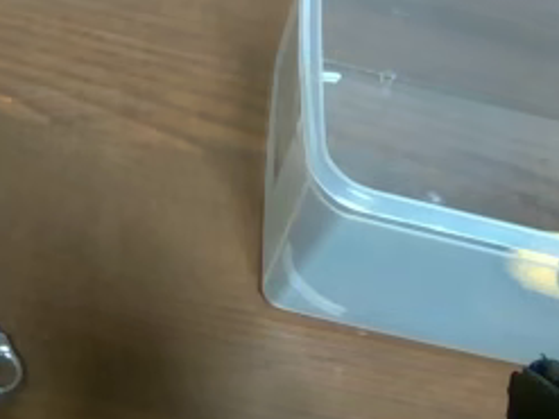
Estimate depth: the surface at (311, 386).
30.7 centimeters.
The surface at (462, 148) — depth?
41.0 centimeters.
From this vantage point, how far off is the surface at (168, 361)?
29.4 centimeters.
Does the surface at (200, 261) sit beyond the 40 centimeters mark from the camera? Answer yes or no.
No.
Which is the closer of the two, the surface at (440, 177) or the surface at (295, 207)?
The surface at (295, 207).
What distance is the surface at (48, 345) from the camera at?
28.2 centimeters.
